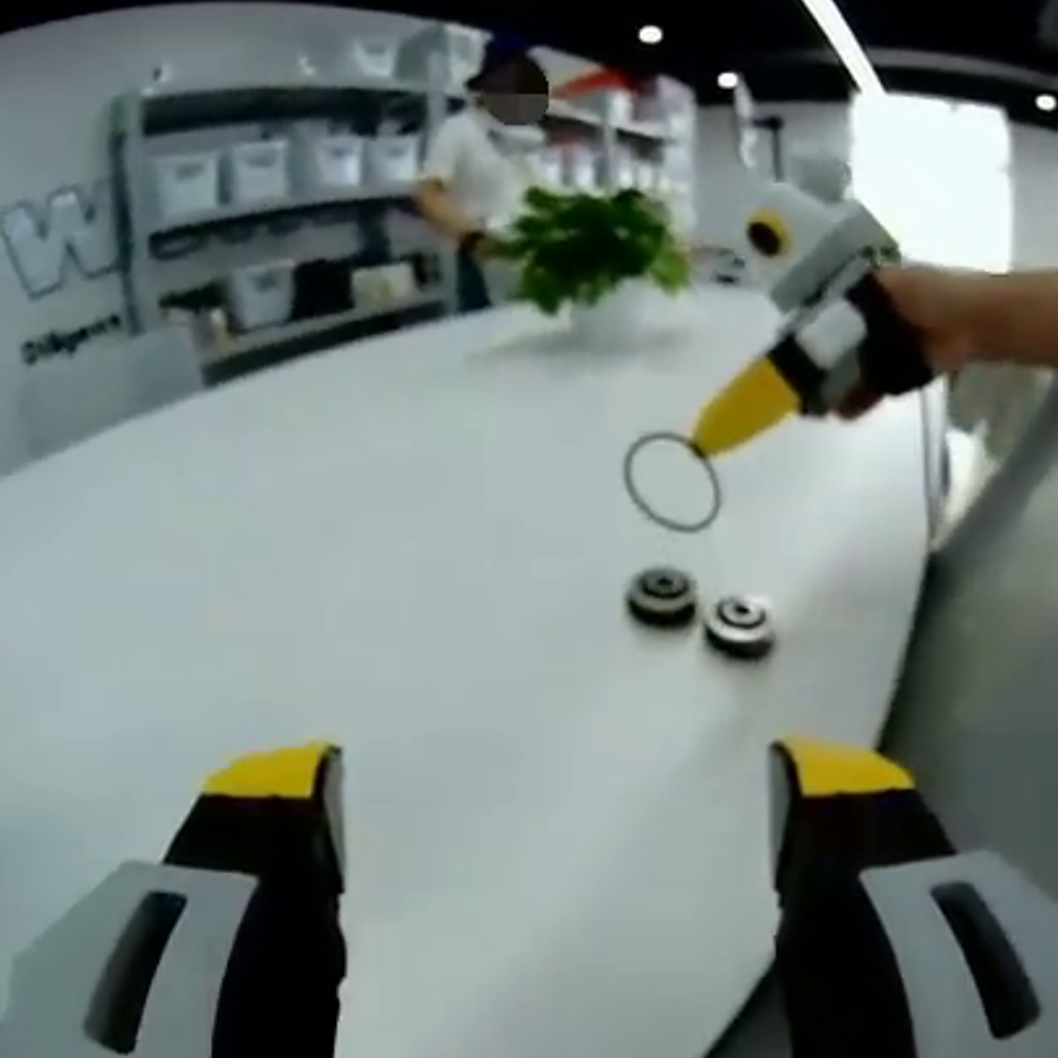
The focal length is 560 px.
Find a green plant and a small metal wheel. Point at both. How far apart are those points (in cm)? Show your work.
Green plant: at (573, 241), depth: about 86.0 cm
Small metal wheel: at (662, 599), depth: about 31.1 cm
Gap across the image: about 47.5 cm
Depth gap = 86.0 - 31.1 = 54.9 cm
Distance = sqrt(gap across the image^2 + depth gap^2) = sqrt(47.5^2 + 54.9^2) = 72.6 cm
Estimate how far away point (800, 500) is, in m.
0.437
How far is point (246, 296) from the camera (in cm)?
203.3
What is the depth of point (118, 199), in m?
1.670
